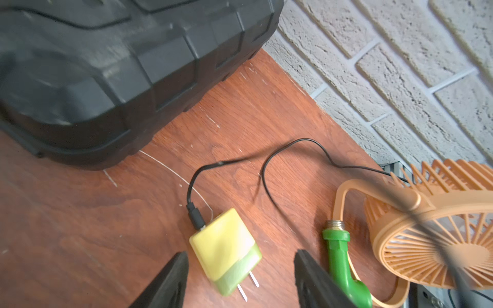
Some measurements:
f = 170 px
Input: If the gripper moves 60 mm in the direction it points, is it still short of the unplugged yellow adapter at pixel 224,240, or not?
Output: no
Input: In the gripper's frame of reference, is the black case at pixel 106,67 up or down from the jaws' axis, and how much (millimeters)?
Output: For the arm to point straight at the black case at pixel 106,67, its up/down shift in gripper coordinates is 87 mm up.
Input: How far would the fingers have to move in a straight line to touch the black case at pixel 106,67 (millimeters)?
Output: 112 mm in a straight line.
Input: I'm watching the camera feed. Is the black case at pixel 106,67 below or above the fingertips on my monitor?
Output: The black case at pixel 106,67 appears above the fingertips in the camera image.
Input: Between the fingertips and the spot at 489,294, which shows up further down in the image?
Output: The spot at 489,294 is further down in the image.
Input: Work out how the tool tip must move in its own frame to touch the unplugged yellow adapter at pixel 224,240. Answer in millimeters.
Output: Move the gripper 15 mm left, 24 mm down and 27 mm forward.
